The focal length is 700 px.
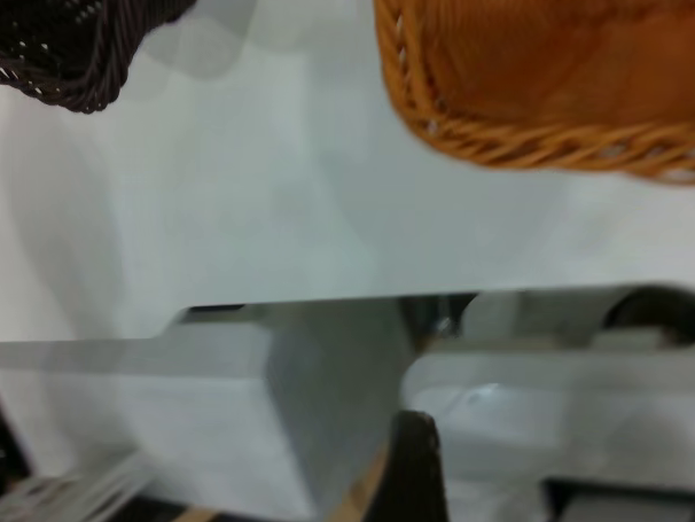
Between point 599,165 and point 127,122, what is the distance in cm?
32.7

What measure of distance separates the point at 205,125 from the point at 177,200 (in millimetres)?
63

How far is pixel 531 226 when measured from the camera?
33.1 centimetres

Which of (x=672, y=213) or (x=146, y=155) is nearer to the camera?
(x=672, y=213)

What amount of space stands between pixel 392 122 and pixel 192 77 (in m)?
0.133

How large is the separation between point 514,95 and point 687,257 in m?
0.112

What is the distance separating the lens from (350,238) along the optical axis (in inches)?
15.38

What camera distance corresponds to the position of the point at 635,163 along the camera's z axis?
20.7cm

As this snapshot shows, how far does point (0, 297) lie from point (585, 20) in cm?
55.3

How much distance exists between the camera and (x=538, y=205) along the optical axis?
32.6cm

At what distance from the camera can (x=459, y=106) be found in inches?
9.47

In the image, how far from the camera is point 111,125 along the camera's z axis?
18.10 inches

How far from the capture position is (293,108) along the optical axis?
1.240 feet

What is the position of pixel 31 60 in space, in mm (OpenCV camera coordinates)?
(-167, -106, 371)

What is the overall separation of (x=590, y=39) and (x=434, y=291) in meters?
0.151

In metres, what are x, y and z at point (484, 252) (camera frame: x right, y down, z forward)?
(0.068, -0.004, 0.350)

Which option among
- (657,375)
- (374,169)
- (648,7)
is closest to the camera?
(648,7)

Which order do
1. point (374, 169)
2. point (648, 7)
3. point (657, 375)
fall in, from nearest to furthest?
point (648, 7)
point (374, 169)
point (657, 375)

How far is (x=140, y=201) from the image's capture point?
0.476m

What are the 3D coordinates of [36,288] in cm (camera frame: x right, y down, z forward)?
(-26.5, 2.4, 59.4)

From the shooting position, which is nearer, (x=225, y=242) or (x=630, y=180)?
(x=630, y=180)

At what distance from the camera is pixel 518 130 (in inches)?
8.78

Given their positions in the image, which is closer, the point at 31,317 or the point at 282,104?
the point at 282,104
